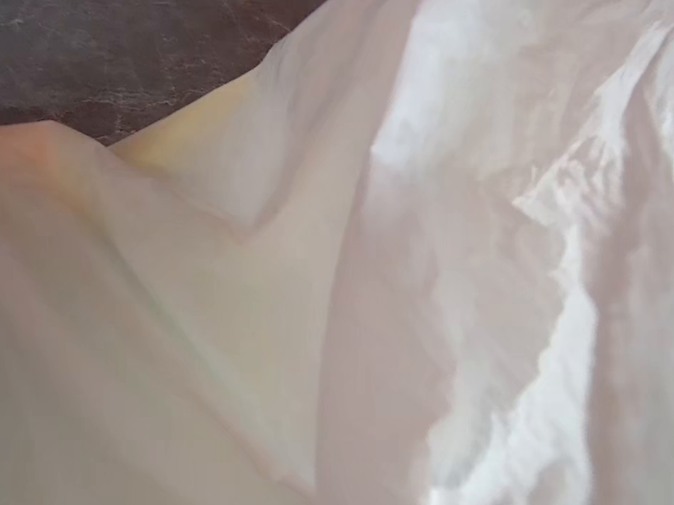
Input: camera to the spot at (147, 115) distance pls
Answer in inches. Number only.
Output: 11
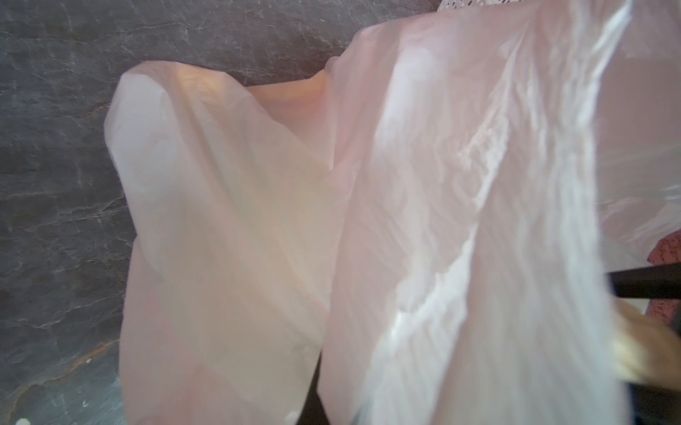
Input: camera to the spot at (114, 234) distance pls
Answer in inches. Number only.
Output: 7
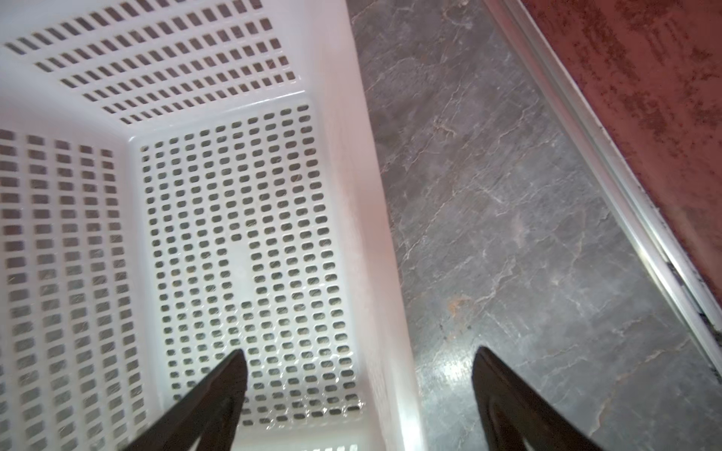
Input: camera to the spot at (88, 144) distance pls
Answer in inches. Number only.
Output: 8
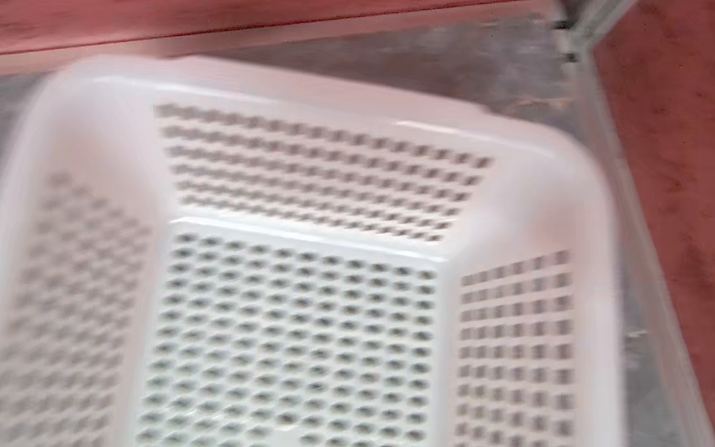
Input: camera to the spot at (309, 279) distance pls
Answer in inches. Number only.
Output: 11
